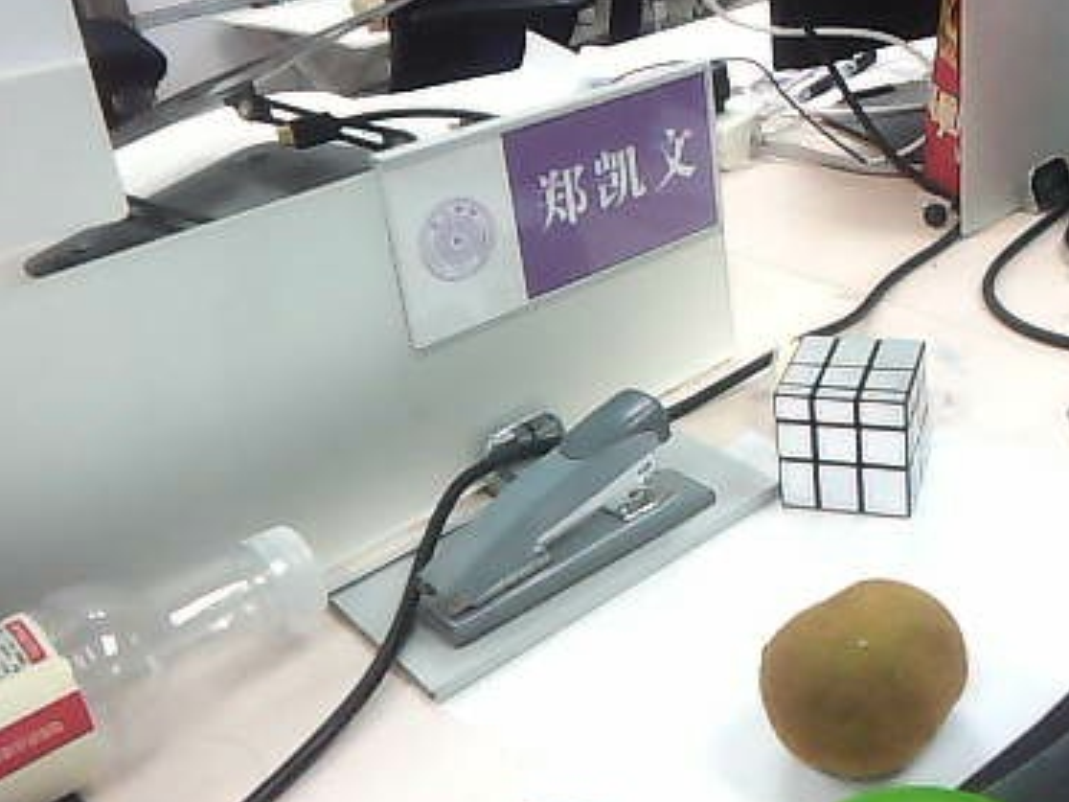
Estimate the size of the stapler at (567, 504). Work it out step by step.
Real size ≈ 10.9 cm
Edges: (422, 588), (654, 455)
Size in pixels = √((654 - 422)² + (588 - 455)²) = 267 px
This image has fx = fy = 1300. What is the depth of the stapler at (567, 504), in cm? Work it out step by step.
Depth = focal length · real size / size in pixels = 1300 · 10.9 / 267 = 53.1 cm
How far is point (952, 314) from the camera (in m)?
0.728
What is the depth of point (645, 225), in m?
0.623
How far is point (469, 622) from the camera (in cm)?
50.1
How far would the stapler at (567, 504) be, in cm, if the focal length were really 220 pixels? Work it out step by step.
Depth = focal length · real size / size in pixels = 220 · 10.9 / 267 = 9.0 cm
